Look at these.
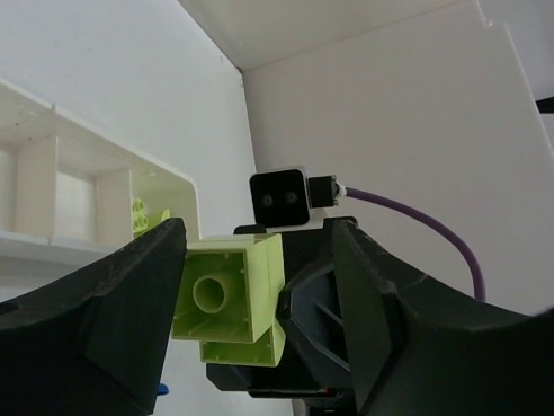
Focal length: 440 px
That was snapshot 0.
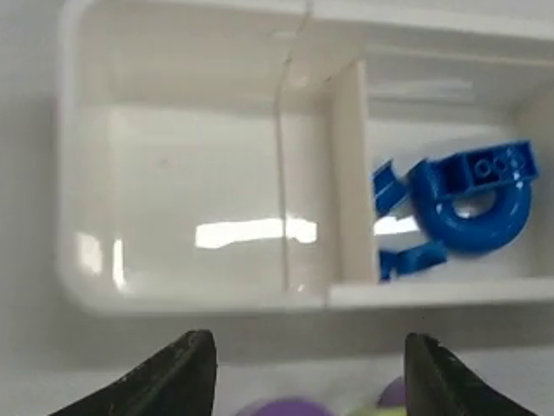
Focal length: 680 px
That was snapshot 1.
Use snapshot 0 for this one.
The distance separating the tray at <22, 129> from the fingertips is 243 mm.
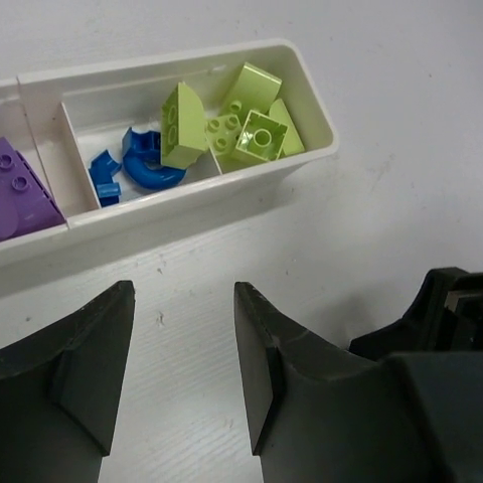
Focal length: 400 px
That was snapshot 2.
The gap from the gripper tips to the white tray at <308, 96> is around 212 mm.
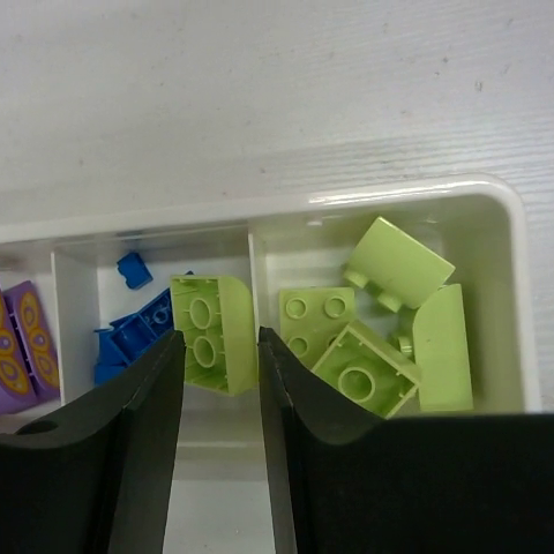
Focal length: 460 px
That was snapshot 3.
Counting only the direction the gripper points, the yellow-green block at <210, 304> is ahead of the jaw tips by 23 mm.
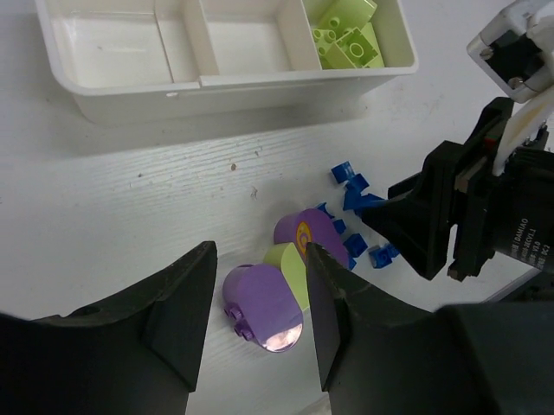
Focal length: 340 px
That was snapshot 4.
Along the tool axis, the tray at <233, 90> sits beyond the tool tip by 122 mm.
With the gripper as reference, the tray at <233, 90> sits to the left.
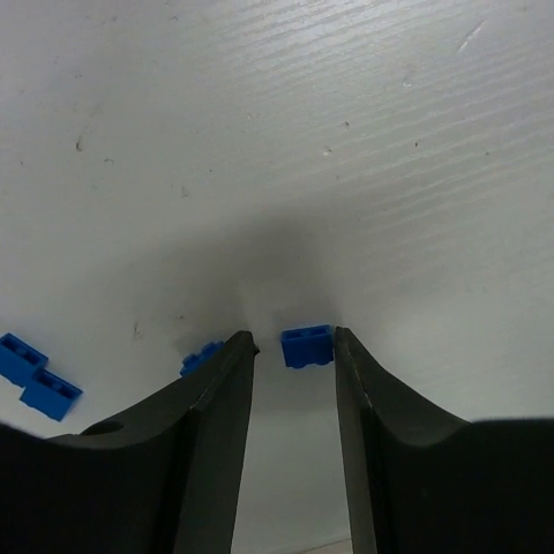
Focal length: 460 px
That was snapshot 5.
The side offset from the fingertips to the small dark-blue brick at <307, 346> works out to 5 mm right.
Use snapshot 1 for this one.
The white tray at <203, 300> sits 55 mm from the gripper's fingertips.
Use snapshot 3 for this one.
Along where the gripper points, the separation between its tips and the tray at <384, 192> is 40 mm.
